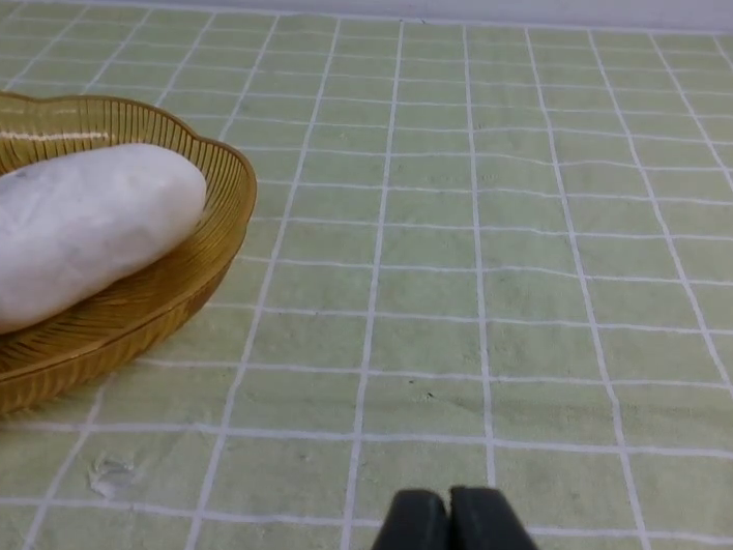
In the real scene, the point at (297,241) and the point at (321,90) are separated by 19.9 centimetres, point to point.
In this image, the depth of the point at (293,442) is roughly 33.6 centimetres.
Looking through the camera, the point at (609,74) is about 67.2 centimetres away.
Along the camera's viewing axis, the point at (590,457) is 33.3 centimetres out.
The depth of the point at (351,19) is 75.1 centimetres.
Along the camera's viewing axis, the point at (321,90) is 62.7 centimetres out.
